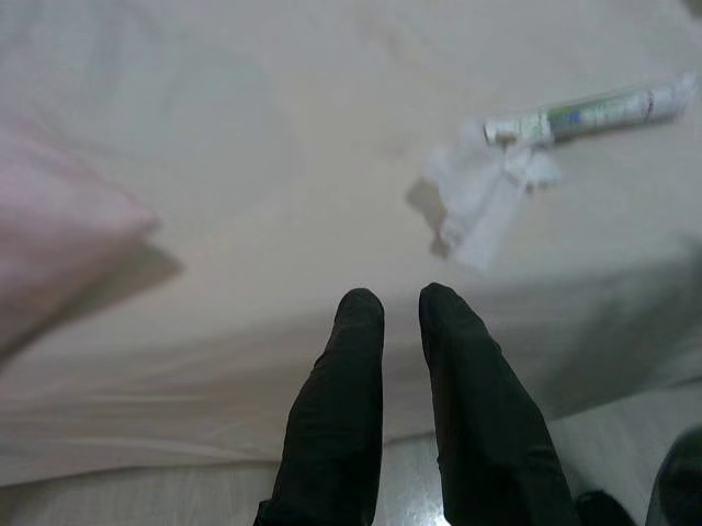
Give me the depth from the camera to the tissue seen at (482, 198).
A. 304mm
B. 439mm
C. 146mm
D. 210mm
A
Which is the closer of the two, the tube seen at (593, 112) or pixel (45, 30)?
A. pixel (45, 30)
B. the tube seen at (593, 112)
B
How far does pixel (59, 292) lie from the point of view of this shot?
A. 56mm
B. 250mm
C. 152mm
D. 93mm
B
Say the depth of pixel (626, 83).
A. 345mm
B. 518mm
A
